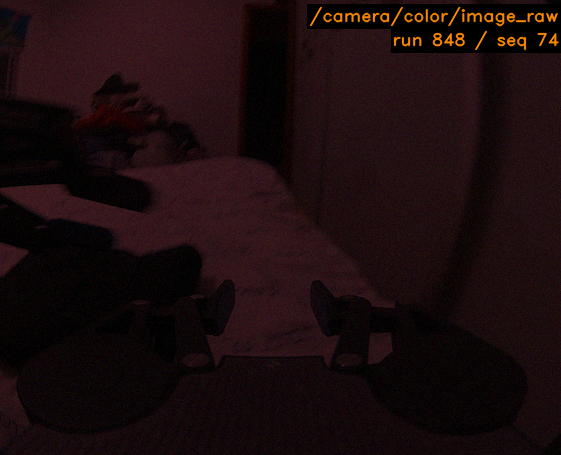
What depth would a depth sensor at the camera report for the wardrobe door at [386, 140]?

Maybe 55.8 cm.

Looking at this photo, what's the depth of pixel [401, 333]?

Around 6.9 cm.

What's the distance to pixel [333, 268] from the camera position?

27.6 cm or so.

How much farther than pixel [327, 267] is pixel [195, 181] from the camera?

31.7 cm more distance.

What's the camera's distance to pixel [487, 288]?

About 29.2 cm.

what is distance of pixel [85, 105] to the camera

About 210.7 cm from the camera.

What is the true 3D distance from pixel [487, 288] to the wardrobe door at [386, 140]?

I'd say 40.6 cm.

